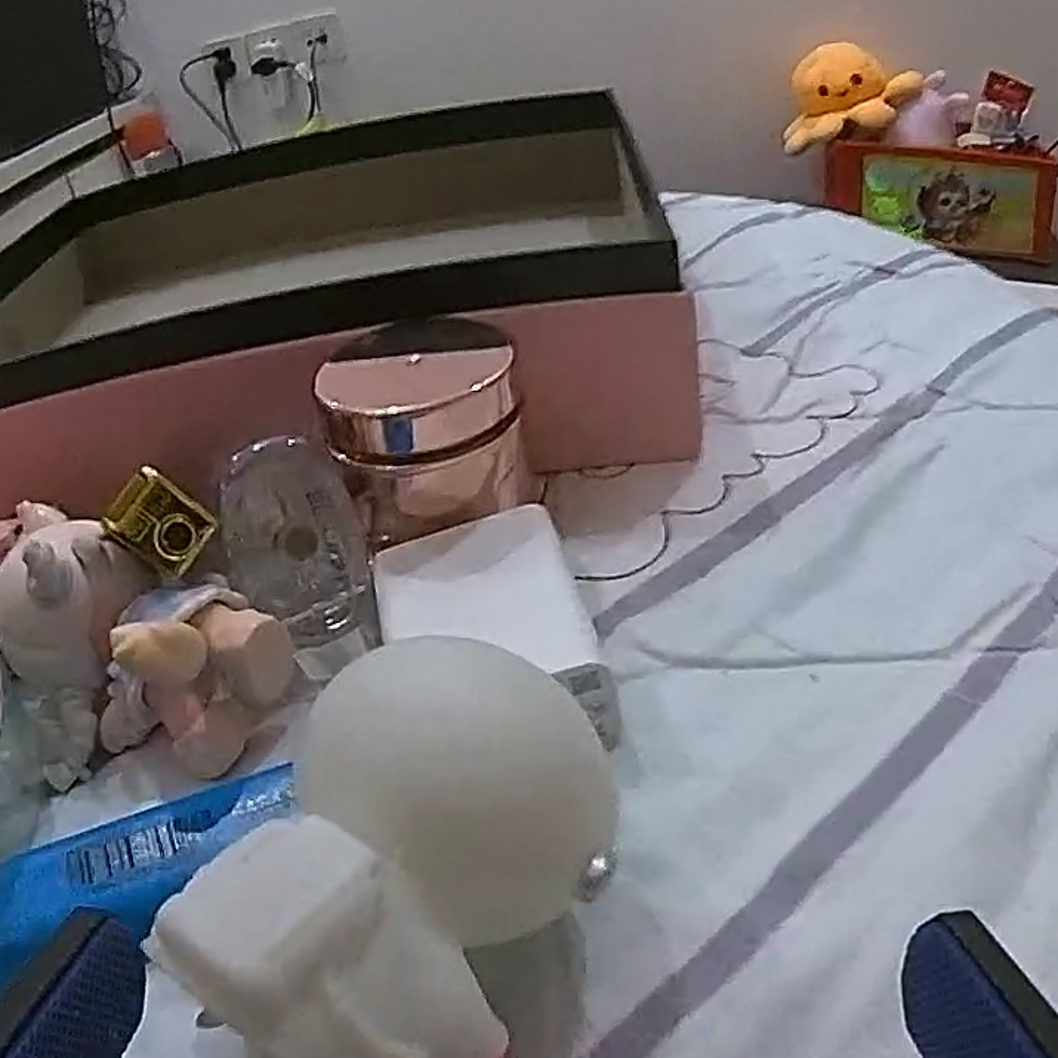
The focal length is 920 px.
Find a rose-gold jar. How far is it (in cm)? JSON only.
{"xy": [416, 398], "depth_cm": 17.6}
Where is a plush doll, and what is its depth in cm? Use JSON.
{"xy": [844, 92], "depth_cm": 96.5}
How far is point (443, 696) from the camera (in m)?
0.12
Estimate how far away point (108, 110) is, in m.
1.18
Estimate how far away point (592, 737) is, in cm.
12.3
